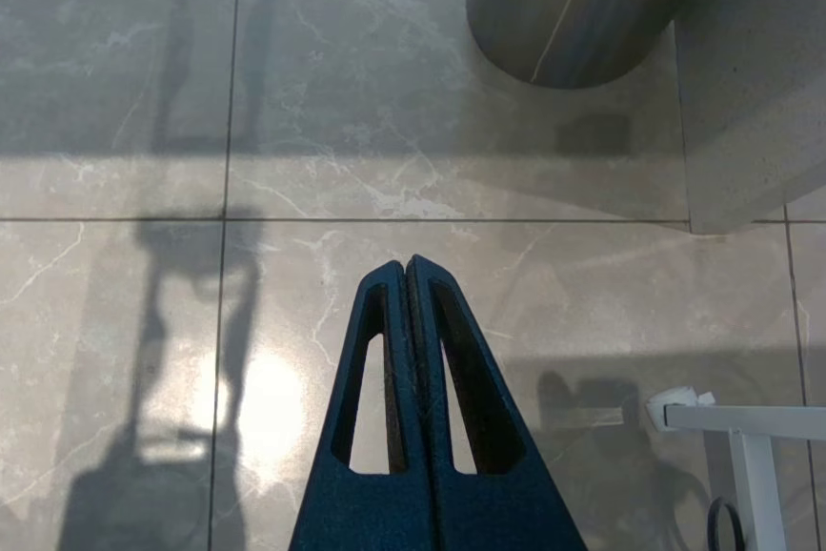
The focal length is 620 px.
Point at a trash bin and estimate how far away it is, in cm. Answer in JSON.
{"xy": [568, 14], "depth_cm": 56.5}
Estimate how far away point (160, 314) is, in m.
0.645
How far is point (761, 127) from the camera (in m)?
0.512
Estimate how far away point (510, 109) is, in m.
0.664
